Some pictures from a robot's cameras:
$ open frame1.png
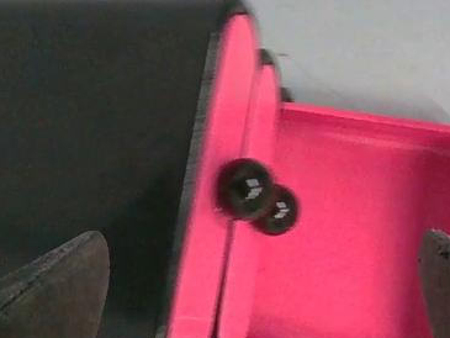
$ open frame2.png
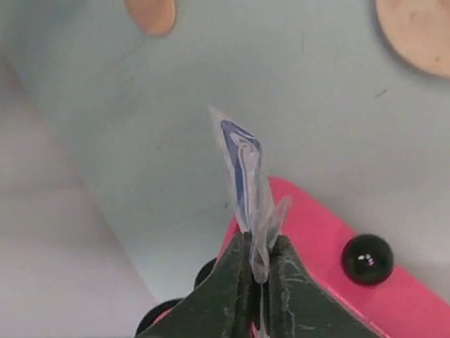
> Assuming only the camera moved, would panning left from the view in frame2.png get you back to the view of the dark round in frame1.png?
no
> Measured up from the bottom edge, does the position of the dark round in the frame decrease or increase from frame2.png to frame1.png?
increase
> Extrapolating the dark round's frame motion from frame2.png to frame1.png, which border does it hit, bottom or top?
top
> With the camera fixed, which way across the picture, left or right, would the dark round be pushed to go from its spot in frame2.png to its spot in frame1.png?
left
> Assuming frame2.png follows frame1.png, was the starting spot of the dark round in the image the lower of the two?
no
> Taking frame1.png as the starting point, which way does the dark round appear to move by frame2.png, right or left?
right
